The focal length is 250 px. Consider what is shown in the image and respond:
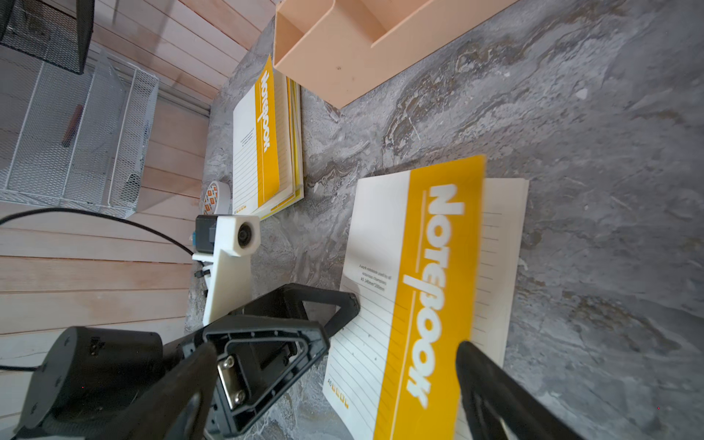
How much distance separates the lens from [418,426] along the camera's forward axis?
184 mm

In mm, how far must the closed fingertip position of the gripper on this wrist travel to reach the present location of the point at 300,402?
235

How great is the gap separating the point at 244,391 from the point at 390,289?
5.13 inches

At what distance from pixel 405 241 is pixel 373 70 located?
6.31 inches

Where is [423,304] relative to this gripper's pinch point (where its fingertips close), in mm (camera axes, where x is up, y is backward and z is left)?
(-15, -101, -67)

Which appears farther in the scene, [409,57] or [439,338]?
[409,57]

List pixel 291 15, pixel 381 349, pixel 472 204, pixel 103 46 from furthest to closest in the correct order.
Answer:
pixel 103 46
pixel 291 15
pixel 381 349
pixel 472 204

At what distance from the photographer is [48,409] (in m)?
0.143

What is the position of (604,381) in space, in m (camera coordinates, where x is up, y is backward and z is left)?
(-0.078, -0.125, -0.135)

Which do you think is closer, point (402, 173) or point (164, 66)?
point (402, 173)

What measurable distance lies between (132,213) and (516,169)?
0.737 metres

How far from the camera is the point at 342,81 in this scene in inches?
10.03

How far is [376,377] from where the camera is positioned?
0.215 m

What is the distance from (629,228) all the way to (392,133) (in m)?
0.174

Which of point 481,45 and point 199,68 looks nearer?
point 481,45

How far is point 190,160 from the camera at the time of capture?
719mm

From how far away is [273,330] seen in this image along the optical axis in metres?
0.163

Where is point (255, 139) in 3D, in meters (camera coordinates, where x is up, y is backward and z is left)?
(0.110, -0.374, 0.127)

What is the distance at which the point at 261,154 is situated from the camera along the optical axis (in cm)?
35.2

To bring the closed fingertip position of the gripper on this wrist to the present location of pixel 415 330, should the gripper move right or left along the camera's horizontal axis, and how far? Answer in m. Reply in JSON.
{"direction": "right", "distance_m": 0.061}

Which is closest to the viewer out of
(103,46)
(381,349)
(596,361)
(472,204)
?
(596,361)

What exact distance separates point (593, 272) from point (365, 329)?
0.165m

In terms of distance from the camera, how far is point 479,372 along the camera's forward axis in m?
0.081

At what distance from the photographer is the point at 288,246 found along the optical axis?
0.339 metres

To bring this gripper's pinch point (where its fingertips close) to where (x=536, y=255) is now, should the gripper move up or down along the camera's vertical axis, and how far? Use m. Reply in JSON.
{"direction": "up", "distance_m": 0.029}

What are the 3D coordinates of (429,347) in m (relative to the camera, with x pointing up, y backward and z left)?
(-0.093, -0.188, -0.069)

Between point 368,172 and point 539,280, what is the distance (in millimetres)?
163
